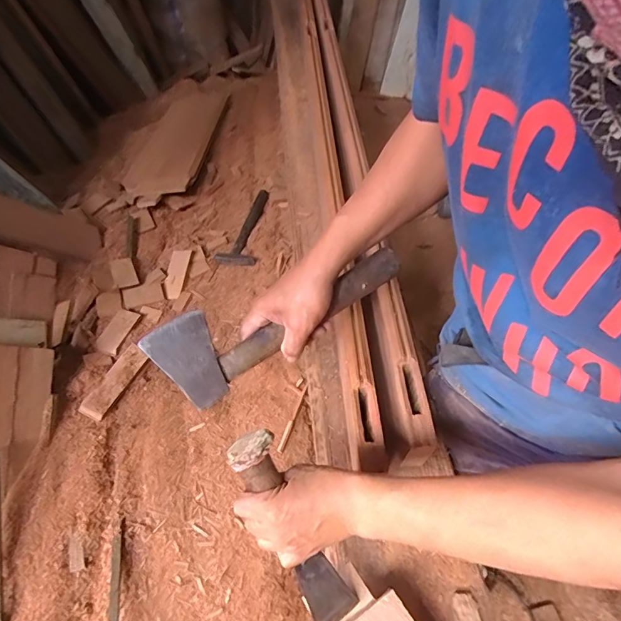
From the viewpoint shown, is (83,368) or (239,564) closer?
(239,564)

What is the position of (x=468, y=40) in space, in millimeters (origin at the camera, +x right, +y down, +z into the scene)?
(94, -160, 270)

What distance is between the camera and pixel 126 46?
2022 mm

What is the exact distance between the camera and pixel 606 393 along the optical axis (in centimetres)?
30.7

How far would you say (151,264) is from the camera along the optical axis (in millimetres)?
979

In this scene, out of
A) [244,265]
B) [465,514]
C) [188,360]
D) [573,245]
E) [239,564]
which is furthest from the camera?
[244,265]

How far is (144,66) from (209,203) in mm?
1427

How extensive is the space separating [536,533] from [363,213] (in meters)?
0.340

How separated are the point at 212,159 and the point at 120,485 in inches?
37.80

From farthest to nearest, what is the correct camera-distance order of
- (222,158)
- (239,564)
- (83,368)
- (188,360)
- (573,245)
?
(222,158)
(83,368)
(239,564)
(188,360)
(573,245)

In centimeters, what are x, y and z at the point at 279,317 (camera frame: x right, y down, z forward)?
(-3.7, 1.0, 48.3)

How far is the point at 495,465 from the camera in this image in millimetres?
563

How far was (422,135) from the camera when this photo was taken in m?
0.466

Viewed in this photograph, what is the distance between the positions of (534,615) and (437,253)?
52.55 inches

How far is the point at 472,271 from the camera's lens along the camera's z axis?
0.341m

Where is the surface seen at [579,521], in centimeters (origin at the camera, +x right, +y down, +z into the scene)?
(17.0, 13.4, 26.1)

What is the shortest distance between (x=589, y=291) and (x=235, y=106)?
155.7 cm

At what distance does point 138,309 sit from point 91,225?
1.141 ft

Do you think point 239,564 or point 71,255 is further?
point 71,255

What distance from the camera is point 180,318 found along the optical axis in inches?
18.74

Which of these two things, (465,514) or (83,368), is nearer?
(465,514)

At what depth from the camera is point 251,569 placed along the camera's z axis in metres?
0.607

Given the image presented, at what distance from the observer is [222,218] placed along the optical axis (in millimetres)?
1101
